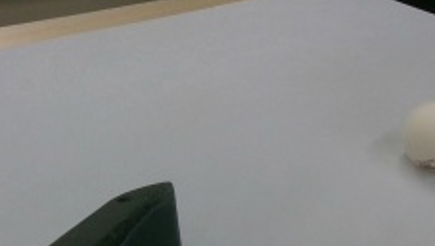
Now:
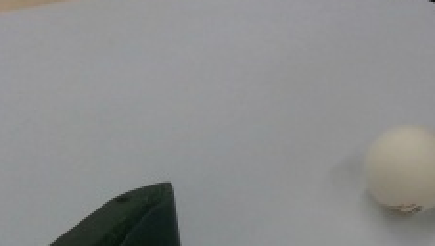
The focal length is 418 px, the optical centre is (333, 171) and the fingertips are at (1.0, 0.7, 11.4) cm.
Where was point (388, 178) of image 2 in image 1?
[420, 137]
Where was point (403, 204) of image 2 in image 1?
[433, 158]
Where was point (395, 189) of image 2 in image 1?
[426, 146]
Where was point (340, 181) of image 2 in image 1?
[379, 148]
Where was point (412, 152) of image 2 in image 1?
out of view
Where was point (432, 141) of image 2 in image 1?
out of view
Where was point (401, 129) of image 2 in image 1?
[430, 103]
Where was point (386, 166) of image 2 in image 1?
[418, 129]
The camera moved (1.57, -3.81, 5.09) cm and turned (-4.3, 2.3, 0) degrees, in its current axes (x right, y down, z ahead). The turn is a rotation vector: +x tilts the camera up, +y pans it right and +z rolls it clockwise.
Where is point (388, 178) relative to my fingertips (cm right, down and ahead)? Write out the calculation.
Match in image 1: (420, 137)
Lens distortion: small
Without the rotation = (420, 137) rotated by (4.3, -2.3, 0) degrees = (403, 106)
Disparity in y = 106 - 178 = -72 px
Pixels from centre = 106 - 171 = -65 px
Depth = (focal length * move down - pixels from centre * move ahead) / disparity = (418 * (-3.81) - (-65) * 5.09) / (-72) = (-1592.58 - (-330.85)) / (-72) = -1261.73 / (-72) = 17.5 cm
Right of the camera = (x - centre x) * depth / focal length = (388 - 333) * 17.5 / 418 = 2.3 cm
Down from the camera = (y - centre y) * depth / focal length = (178 - 171) * 17.5 / 418 = 0.3 cm
Offset = (right, down, depth) - fingertips = (2.3, 0.3, 17.5) - (1.0, 0.7, 11.4) = (1.3, -0.4, 6.1) cm
If I closed now, would that point be between the fingertips? no
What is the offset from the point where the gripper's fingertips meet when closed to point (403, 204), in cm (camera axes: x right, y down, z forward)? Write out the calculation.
Match in image 1: (433, 158)
Lens distortion: small
Without the rotation = (433, 158) rotated by (4.3, -2.3, 0) degrees = (416, 127)
Disparity in y = 127 - 204 = -77 px
Pixels from centre = 127 - 171 = -44 px
Depth = (focal length * move down - pixels from centre * move ahead) / disparity = (418 * (-3.81) - (-44) * 5.09) / (-77) = (-1592.58 - (-223.96)) / (-77) = -1368.62 / (-77) = 17.8 cm
Right of the camera = (x - centre x) * depth / focal length = (403 - 333) * 17.8 / 418 = 3.0 cm
Down from the camera = (y - centre y) * depth / focal length = (204 - 171) * 17.8 / 418 = 1.4 cm
Offset = (right, down, depth) - fingertips = (3.0, 1.4, 17.8) - (1.0, 0.7, 11.4) = (2.0, 0.7, 6.4) cm
If I closed now, would that point be between the fingertips? no
